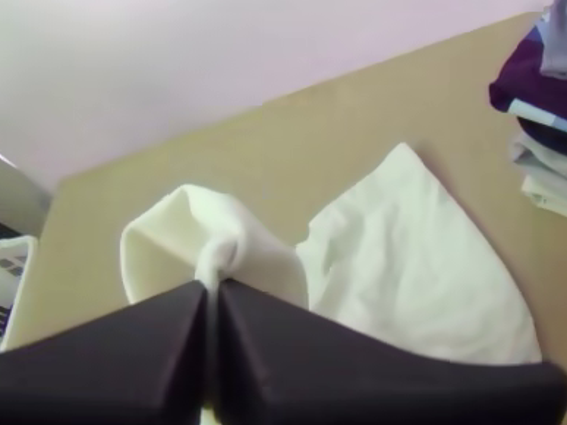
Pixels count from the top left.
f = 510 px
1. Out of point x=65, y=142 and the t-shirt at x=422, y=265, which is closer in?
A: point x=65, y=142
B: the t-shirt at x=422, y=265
B
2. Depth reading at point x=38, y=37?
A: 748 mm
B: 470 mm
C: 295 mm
A
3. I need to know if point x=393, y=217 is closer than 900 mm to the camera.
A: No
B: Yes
B
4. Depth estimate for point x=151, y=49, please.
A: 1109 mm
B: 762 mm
B
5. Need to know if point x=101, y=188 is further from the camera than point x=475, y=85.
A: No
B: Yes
B
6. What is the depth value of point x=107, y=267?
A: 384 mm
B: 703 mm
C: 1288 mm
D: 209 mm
B
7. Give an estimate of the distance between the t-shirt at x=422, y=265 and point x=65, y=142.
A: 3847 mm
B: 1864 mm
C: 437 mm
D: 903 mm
D
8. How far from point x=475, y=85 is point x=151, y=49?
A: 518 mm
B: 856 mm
A
